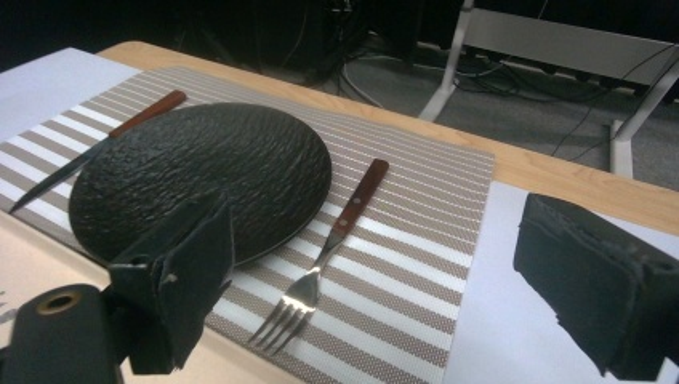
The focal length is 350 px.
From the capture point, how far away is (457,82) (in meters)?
1.722

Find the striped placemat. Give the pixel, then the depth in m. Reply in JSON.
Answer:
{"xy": [417, 264], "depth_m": 0.259}

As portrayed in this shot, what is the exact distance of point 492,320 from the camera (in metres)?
0.231

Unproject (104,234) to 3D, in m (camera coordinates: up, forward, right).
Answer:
(-0.030, 0.247, -0.167)

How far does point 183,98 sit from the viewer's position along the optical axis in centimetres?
40.1

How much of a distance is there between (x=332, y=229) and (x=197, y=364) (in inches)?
4.98

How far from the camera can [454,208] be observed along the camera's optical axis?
0.301 metres

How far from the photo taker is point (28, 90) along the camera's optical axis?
1.351ft

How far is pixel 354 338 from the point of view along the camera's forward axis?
22.0 cm

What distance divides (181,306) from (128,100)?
42.0 centimetres

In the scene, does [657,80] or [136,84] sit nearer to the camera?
[136,84]

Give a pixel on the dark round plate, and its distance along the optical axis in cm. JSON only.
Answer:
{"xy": [199, 181], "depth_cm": 30.1}

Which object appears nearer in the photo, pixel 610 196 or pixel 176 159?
pixel 176 159

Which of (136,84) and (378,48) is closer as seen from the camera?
(136,84)

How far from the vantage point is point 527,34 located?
1.352 meters

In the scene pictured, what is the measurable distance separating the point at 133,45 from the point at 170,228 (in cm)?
61.3

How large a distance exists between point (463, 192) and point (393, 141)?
9.4 cm

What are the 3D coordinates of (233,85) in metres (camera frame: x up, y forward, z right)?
(0.142, 0.457, -0.138)

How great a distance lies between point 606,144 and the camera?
1.413 m
